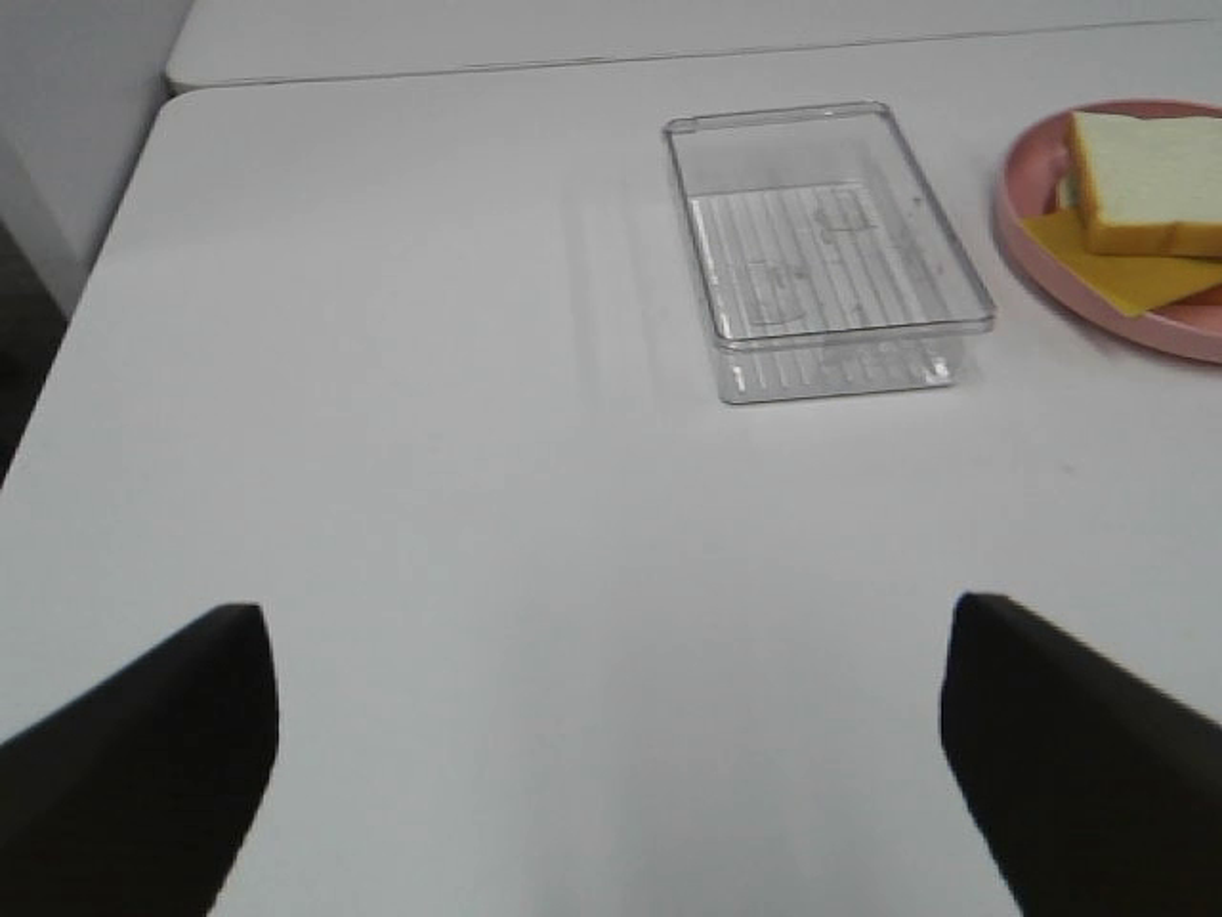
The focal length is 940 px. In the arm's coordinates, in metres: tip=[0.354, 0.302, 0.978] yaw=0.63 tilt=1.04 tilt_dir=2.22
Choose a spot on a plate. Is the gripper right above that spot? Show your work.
Plate: at (1186, 329)
Where the gripper would land: below the image
Gap right in the image ≈ 0.280 m
Gap up in the image ≈ 0.270 m
Image right, in the arm's axes = (cos(yaw), sin(yaw)) = (cos(0.63), sin(0.63)) = (0.808, 0.589)
Image up, in the arm's axes = (-sin(yaw), cos(yaw)) = (-0.589, 0.808)
Move = gap right × image right + gap up × image up = 0.280 × (0.808, 0.589) + 0.270 × (-0.589, 0.808) = (0.067, 0.383) m
New position = tip + move = (0.354, 0.302) + (0.067, 0.383) = (0.421, 0.685) m
Length of the move = √(0.067² + 0.383²) = 0.389 m
Lined up (within 0.02 m)? 0.389 ≥ 0.02, so no
